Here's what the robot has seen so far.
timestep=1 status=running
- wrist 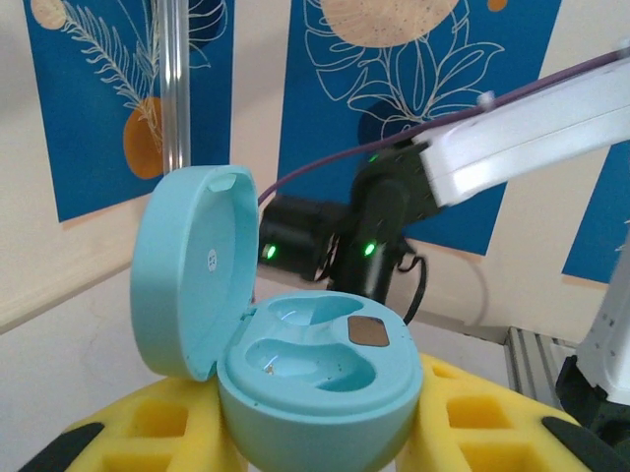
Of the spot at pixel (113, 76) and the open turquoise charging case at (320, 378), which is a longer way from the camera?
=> the spot at pixel (113, 76)
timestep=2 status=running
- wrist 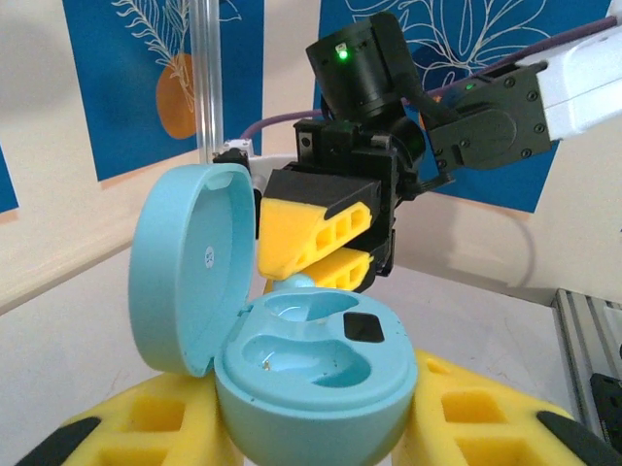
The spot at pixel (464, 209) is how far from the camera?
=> approx. 68.3 centimetres
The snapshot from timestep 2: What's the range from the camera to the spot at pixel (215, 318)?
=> approx. 8.8 centimetres
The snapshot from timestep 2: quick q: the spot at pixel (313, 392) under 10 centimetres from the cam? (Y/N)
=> Y
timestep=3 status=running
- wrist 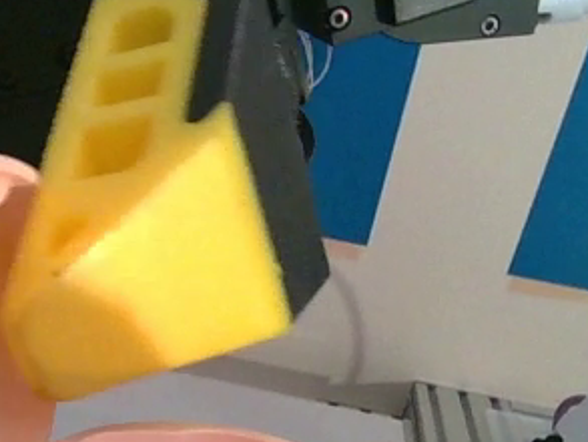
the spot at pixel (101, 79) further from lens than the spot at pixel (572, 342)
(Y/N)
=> N
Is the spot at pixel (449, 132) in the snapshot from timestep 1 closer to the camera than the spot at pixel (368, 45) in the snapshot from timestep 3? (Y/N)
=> Y
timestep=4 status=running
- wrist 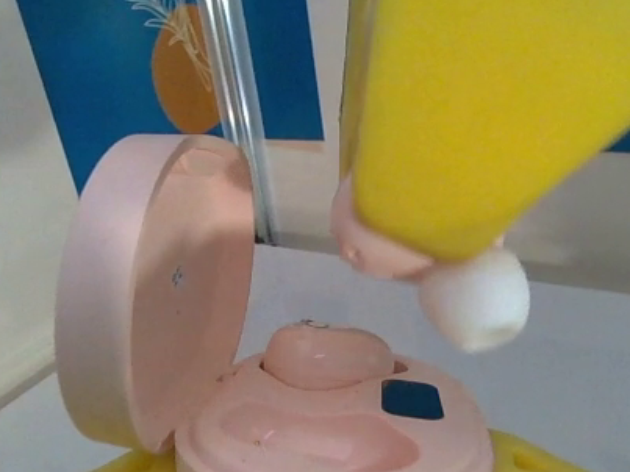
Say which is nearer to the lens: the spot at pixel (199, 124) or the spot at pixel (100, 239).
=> the spot at pixel (100, 239)
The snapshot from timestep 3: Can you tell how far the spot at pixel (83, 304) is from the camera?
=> approx. 8.5 centimetres
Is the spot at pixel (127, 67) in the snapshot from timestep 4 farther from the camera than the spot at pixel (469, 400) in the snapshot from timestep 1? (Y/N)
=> Y
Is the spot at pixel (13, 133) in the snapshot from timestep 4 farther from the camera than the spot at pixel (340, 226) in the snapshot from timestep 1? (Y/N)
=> Y
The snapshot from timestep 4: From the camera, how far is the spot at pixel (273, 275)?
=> approx. 76.7 centimetres
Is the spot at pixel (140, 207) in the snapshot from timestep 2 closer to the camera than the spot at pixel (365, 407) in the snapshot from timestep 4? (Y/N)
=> N
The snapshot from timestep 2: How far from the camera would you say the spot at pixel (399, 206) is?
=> approx. 73.2 centimetres
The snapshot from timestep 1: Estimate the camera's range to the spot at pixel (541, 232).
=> approx. 64.7 centimetres
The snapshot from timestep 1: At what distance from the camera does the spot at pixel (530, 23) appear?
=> approx. 56.9 centimetres
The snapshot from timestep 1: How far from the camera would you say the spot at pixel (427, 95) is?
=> approx. 64.6 centimetres
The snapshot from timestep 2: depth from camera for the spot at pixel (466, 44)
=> approx. 58.9 centimetres
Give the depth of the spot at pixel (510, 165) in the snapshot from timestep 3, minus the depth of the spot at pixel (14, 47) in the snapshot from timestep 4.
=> 10.1 centimetres
